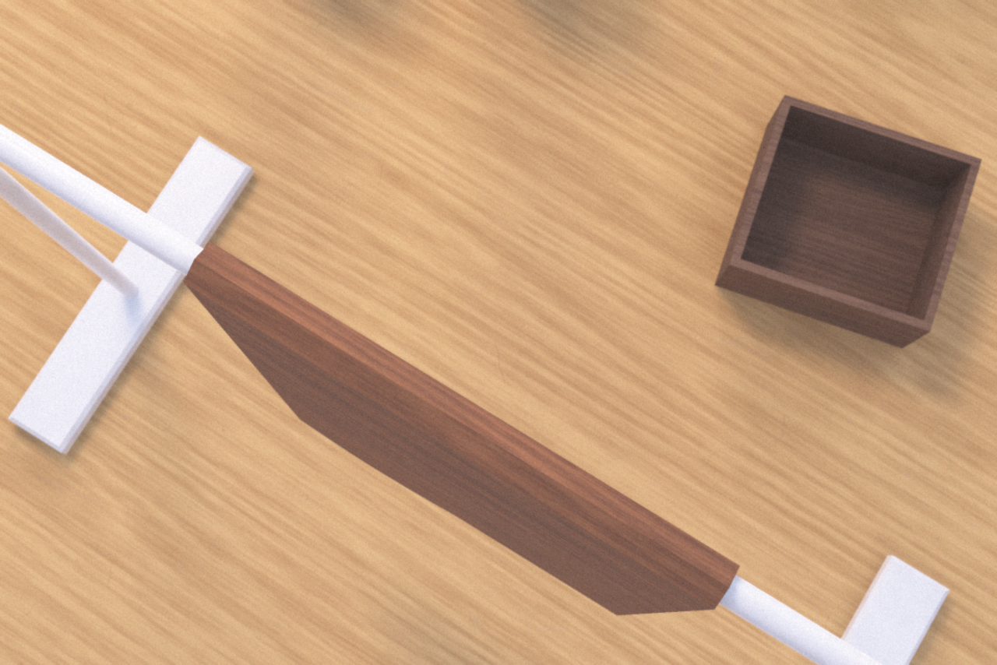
Euclidean distance pixel (248, 288) to the tray at (849, 223) (centimeters):
42.3
depth to pixel (881, 149) (centimeters):
69.1
Euclidean pixel (378, 638)–pixel (548, 565) (centimeters):
15.9
